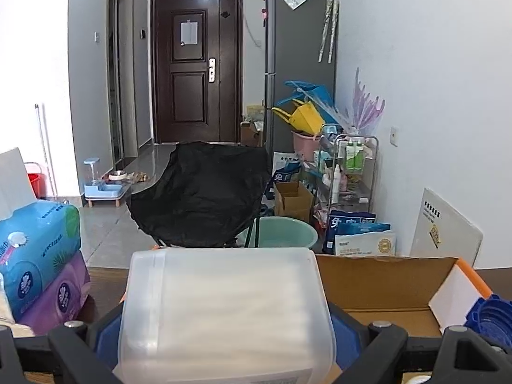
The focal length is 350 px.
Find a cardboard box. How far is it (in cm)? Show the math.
Pixel: (295, 202)
Endpoints: (275, 196), (312, 204)
Span in pixels = sqrt((312 - 275)^2 + (204 - 196)^2) = 38 px
Actual span ≈ 23.5 cm
Distance = focal length * actual span / span in pixels = 350 * 23.5 / 38 = 216.4 cm
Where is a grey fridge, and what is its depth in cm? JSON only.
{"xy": [292, 33], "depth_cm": 247.2}
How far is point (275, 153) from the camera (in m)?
2.85
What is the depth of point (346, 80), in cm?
231.3
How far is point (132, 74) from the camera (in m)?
3.57
